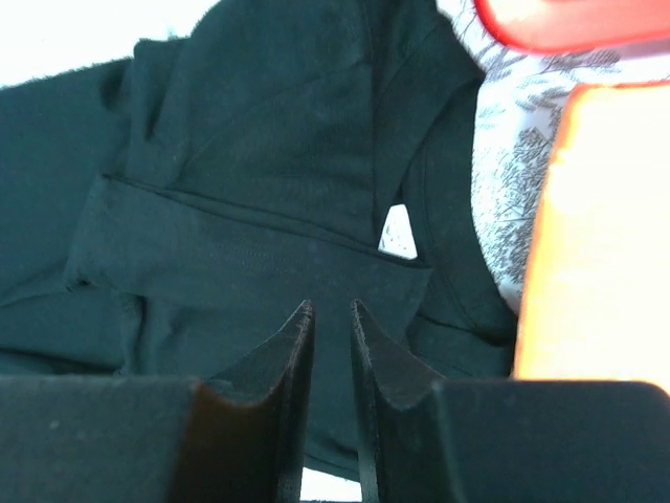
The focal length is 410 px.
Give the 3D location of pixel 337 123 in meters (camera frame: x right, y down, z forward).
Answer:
(0.001, -0.056, 0.173)

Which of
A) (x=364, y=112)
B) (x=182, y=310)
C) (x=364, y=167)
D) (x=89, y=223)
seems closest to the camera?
(x=364, y=112)

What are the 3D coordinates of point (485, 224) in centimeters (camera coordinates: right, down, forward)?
(7.7, -1.6, 21.2)

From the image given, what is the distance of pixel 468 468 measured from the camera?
3.5cm

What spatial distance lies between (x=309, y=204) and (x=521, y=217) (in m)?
0.11

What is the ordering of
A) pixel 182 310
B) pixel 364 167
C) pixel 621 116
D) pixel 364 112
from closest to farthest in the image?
pixel 621 116, pixel 364 112, pixel 364 167, pixel 182 310

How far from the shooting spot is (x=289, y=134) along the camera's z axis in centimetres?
18.3

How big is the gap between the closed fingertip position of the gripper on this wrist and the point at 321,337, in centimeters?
8.8

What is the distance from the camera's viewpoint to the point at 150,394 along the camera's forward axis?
34 millimetres

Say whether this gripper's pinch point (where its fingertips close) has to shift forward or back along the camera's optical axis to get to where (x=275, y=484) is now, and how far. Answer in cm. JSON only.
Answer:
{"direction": "back", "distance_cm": 7.5}

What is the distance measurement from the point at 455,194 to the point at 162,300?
16.5cm

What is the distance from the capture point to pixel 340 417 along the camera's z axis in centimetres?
27.1

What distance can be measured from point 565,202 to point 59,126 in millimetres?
249

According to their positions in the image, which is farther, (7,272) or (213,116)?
(7,272)

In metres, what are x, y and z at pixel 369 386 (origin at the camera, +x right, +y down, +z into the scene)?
(0.007, 0.029, 0.091)

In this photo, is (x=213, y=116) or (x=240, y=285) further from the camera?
(x=240, y=285)

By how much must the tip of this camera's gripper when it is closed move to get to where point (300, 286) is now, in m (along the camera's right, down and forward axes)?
(-0.016, -0.004, 0.059)

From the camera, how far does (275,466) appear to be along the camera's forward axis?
7.3 cm

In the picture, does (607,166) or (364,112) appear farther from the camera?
(364,112)

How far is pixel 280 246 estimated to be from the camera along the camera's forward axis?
0.680 feet

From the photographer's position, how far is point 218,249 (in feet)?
0.69

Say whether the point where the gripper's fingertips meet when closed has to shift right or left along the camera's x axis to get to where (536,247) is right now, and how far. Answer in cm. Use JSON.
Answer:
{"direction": "right", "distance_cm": 8.4}

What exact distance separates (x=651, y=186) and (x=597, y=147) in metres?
0.03

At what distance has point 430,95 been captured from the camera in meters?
0.18

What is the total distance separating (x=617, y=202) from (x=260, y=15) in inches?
6.13

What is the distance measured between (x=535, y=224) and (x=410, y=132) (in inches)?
2.62

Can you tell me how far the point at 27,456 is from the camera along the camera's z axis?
0.03 meters
